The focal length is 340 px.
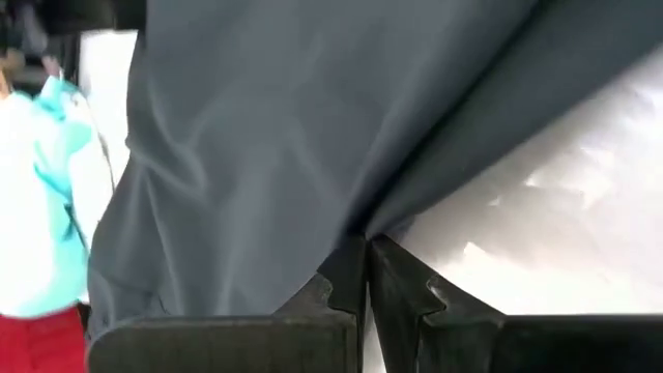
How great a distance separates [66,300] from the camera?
0.417 m

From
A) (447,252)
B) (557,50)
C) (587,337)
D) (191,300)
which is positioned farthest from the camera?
(191,300)

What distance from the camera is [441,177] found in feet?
0.364

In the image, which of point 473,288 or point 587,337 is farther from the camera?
point 473,288

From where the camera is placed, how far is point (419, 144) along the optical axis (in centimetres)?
11.2

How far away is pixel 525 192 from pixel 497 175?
11 mm

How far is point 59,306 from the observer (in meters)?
0.415

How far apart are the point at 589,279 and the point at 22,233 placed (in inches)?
20.30

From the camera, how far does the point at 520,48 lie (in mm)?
98

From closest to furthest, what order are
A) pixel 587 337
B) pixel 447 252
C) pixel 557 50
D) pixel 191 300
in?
pixel 587 337, pixel 557 50, pixel 447 252, pixel 191 300

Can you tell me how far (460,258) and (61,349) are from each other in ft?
1.975

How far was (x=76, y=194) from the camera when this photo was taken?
39.5cm

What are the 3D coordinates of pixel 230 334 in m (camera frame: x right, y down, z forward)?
(-0.011, 0.015, 0.035)

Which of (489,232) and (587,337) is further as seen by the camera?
(489,232)

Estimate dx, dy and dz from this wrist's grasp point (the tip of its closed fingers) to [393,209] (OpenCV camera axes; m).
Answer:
(0.010, -0.012, 0.004)

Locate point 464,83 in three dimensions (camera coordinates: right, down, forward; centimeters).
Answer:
(4.0, -3.3, 10.3)

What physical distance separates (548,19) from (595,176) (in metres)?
0.049

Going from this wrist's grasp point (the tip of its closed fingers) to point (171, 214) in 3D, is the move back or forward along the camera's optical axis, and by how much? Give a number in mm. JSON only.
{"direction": "forward", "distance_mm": 109}

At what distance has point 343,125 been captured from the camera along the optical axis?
5.58 inches

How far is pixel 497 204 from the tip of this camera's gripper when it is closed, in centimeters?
5.2

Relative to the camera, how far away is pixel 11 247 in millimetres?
377

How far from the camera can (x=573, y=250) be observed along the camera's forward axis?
10.6cm

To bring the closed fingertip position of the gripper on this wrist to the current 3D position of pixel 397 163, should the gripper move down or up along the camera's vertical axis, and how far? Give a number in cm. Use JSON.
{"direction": "up", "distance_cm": 2.8}

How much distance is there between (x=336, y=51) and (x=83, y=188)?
0.394m

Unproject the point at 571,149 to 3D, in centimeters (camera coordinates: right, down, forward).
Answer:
(7.5, -1.3, 10.5)

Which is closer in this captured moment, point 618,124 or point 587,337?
point 587,337
